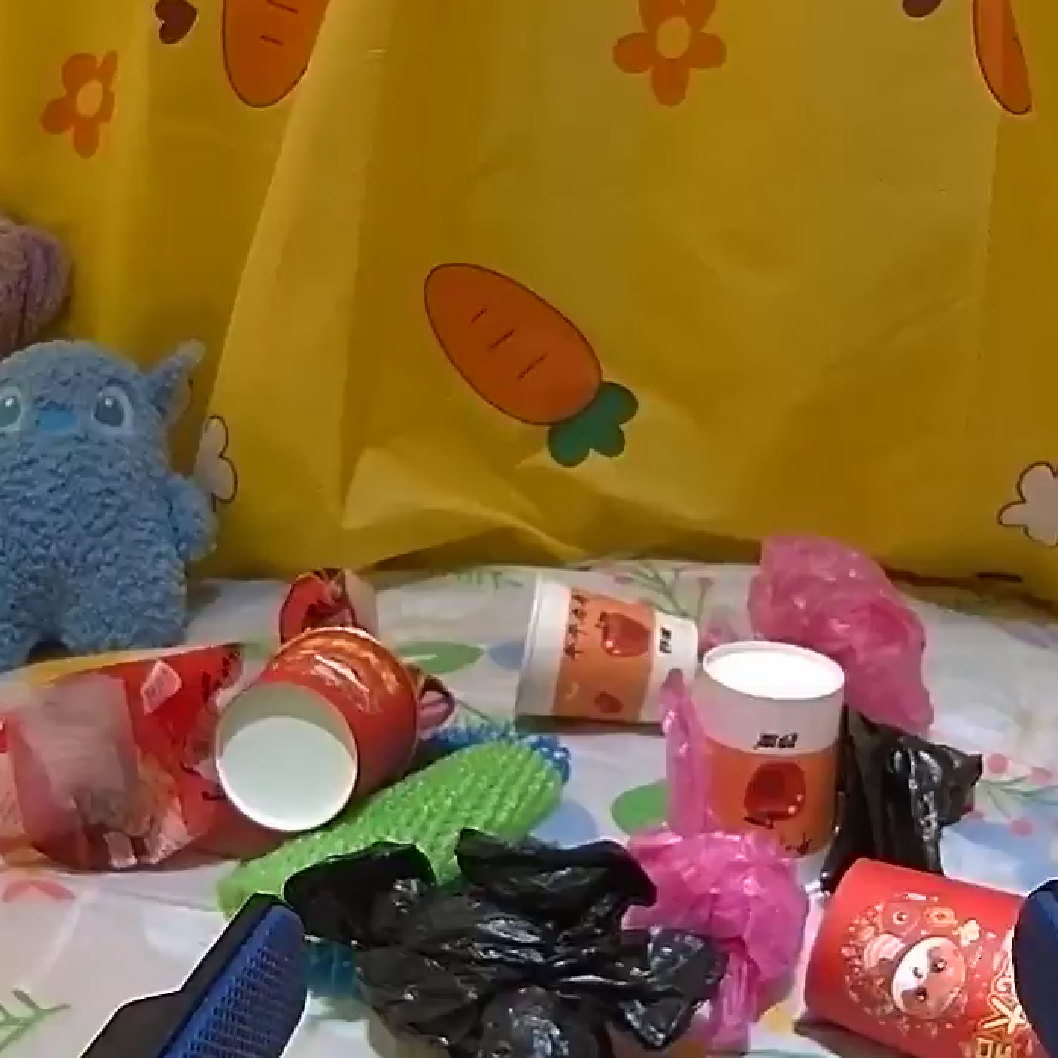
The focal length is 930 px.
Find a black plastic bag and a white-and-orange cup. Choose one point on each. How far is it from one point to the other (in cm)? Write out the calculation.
Black plastic bag: at (516, 963), depth ≈ 22.1 cm
White-and-orange cup: at (600, 654), depth ≈ 42.7 cm
Offset in the image plane ≈ 7.7 cm
Depth offset = 42.7 - 22.1 = 20.6 cm
Total distance = sqrt(offset in the image plane^2 + depth offset^2) = sqrt(7.7^2 + 20.6^2) = 22.0 cm
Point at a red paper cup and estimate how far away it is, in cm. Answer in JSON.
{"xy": [913, 970], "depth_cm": 24.3}
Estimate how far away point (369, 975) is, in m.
0.23
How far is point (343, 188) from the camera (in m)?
0.43
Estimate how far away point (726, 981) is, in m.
0.27
